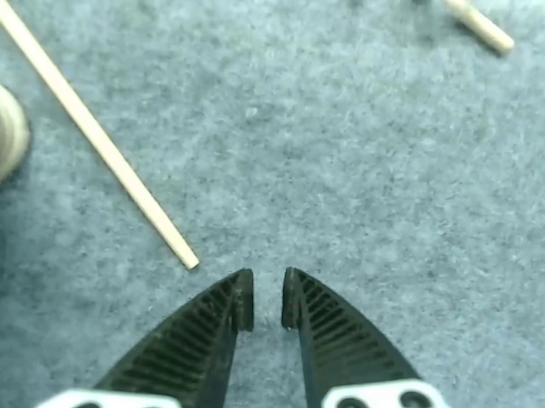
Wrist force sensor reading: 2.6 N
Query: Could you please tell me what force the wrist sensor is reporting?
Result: The wrist force sensor is reporting 2.6 N.
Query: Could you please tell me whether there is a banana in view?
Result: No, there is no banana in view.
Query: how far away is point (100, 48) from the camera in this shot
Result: 13.4 centimeters
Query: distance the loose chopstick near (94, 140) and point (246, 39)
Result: 6.4 centimeters
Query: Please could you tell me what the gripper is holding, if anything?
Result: Nothing, it's empty
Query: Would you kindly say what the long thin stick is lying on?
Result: The long thin stick is lying on a mottled grey surface.
